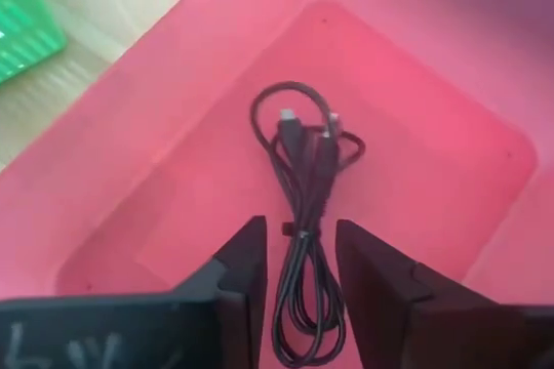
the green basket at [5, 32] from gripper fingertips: 0.17 m.
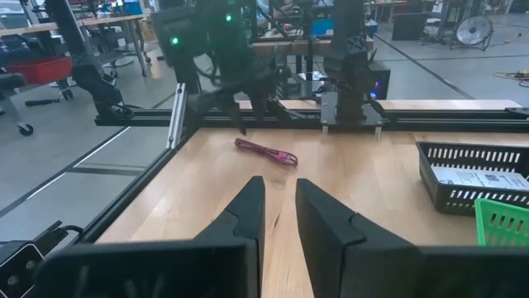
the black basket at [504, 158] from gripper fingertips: 0.42 m.
